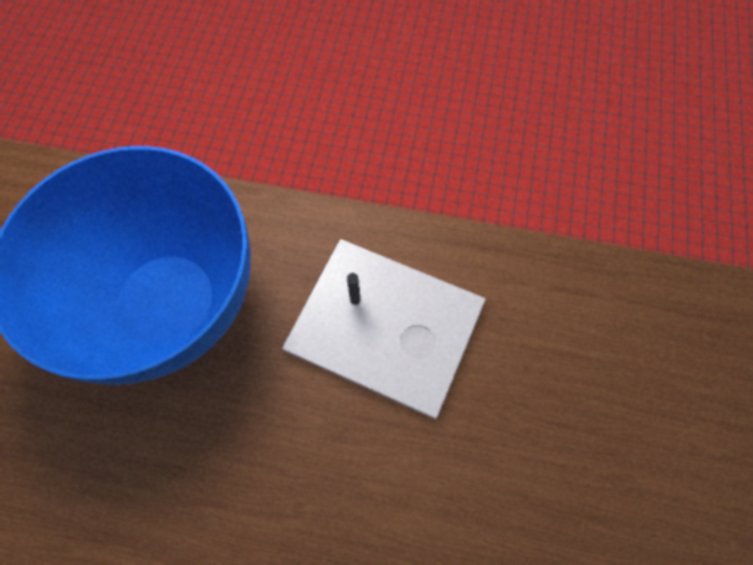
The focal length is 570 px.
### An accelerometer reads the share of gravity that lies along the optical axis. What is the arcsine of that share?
67°

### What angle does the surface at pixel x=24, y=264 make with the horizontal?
77°

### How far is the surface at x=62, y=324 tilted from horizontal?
57°

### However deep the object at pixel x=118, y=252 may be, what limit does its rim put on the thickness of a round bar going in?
242 mm

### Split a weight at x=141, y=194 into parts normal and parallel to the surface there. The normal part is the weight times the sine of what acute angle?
26°

